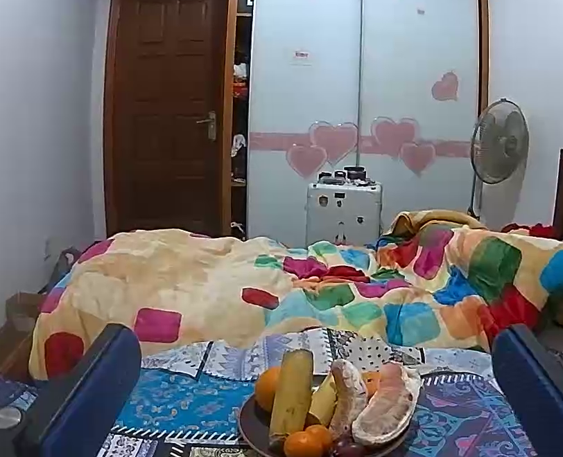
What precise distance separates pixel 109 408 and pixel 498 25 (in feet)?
8.744

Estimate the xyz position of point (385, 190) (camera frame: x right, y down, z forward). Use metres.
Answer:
(0.588, -0.218, 2.369)

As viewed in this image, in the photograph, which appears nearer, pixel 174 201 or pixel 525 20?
pixel 525 20

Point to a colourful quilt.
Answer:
(317, 287)

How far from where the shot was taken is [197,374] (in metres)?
0.660

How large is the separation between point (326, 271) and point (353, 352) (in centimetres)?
53.1

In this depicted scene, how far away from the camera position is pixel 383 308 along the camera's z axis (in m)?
0.854

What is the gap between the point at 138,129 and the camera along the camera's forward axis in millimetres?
2774

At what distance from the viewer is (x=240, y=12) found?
2.170 meters

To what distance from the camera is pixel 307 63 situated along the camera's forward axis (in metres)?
2.218

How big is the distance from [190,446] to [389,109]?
2.190m

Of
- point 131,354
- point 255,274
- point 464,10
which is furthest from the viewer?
point 464,10

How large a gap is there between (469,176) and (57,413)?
2.608 meters

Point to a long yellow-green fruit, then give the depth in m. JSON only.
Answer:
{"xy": [292, 388], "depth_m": 0.423}

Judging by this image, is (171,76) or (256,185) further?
(171,76)

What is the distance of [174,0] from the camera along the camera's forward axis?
2.594m

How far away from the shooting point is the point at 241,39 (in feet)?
7.324

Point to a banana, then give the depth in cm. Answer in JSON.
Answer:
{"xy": [325, 401], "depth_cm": 45.4}

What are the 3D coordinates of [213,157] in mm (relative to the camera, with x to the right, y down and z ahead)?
(-460, -476, 2832)

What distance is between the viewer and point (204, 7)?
2614 millimetres
